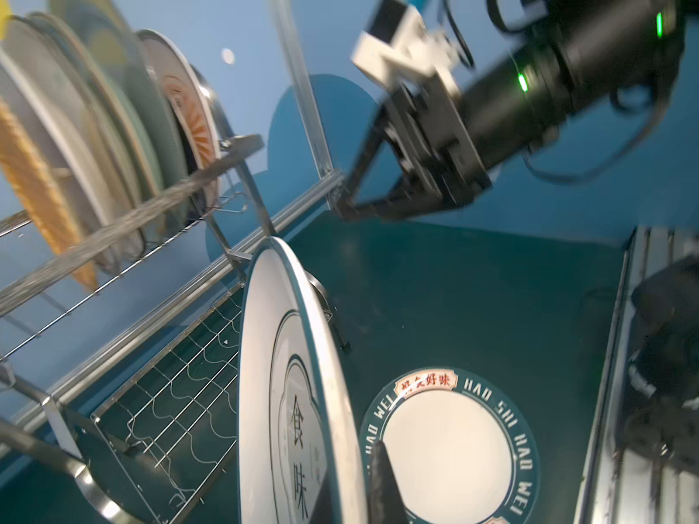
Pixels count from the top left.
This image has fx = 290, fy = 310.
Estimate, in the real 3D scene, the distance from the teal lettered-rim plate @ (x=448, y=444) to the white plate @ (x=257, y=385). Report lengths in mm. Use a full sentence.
The actual distance between the teal lettered-rim plate @ (x=448, y=444) and the white plate @ (x=257, y=385) is close to 267 millimeters.
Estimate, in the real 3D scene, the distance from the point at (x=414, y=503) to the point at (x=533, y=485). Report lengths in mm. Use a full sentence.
The actual distance between the point at (x=414, y=503) and the point at (x=533, y=485) is close to 123 millimeters.
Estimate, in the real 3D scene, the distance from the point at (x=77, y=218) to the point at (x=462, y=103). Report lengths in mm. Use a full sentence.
The actual distance between the point at (x=77, y=218) and the point at (x=462, y=103) is close to 271 millimeters.
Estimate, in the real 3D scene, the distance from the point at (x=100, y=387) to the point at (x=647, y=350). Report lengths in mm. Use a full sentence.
The actual distance between the point at (x=100, y=387) and the point at (x=647, y=350) is close to 827 millimeters.
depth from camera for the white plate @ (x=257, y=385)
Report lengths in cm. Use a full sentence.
The white plate @ (x=257, y=385) appears at a camera distance of 18.4 centimeters.
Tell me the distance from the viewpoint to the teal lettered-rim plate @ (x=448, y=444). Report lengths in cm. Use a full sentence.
The distance between the lens and the teal lettered-rim plate @ (x=448, y=444) is 33.4 centimeters.
